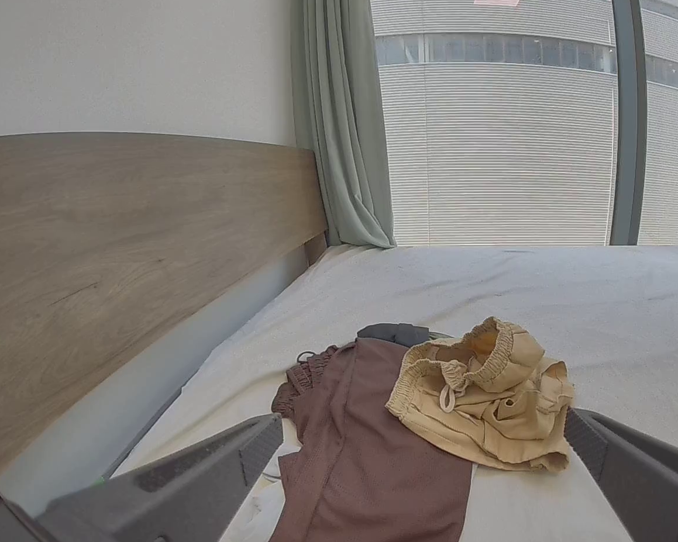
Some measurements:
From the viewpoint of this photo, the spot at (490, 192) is 135.8 cm away.
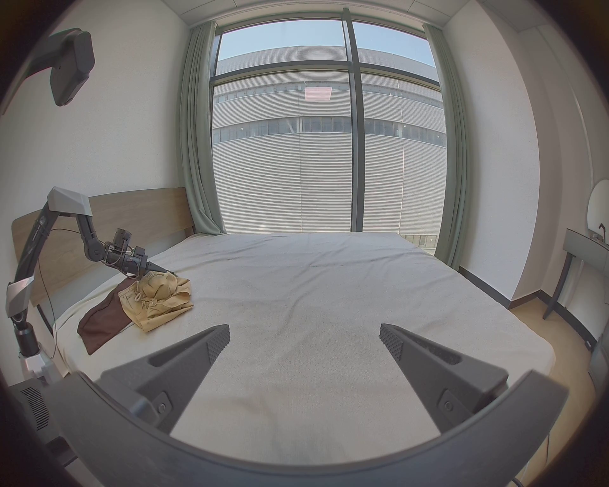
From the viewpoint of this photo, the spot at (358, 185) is 133.3 cm away.
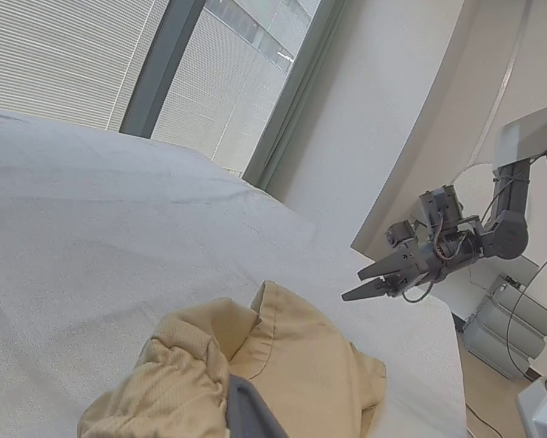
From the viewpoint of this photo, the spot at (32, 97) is 95.0 cm away.
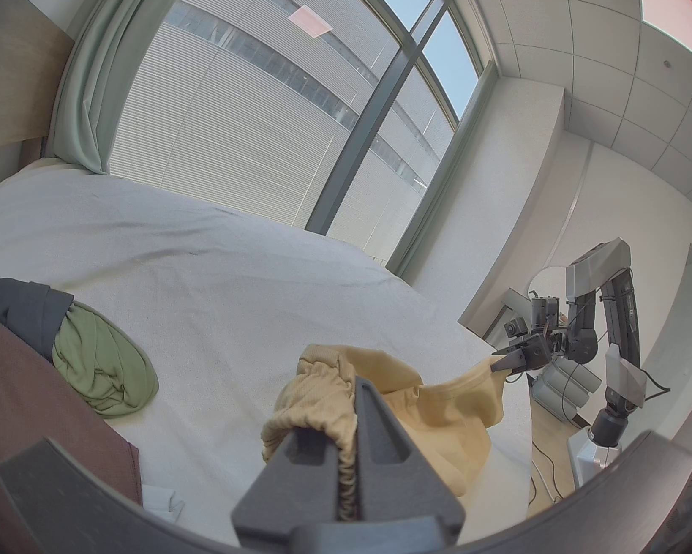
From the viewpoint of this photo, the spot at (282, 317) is 44.3 cm away.
